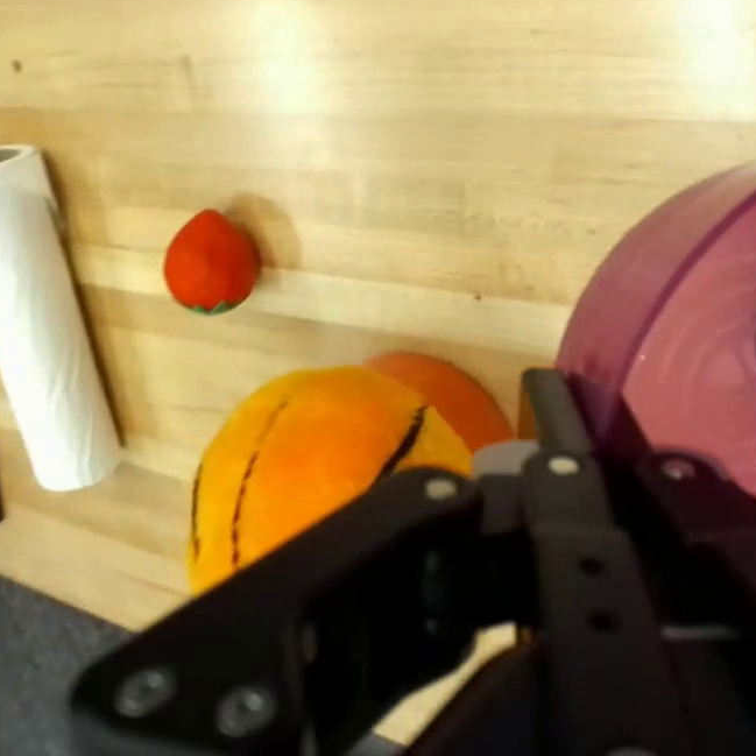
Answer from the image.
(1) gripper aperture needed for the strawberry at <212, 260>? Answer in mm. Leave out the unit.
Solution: 44
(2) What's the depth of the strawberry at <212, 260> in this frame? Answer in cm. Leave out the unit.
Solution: 40.4
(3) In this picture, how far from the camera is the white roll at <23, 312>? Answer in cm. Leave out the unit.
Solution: 48.4
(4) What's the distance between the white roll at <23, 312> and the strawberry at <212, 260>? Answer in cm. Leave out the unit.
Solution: 15.1
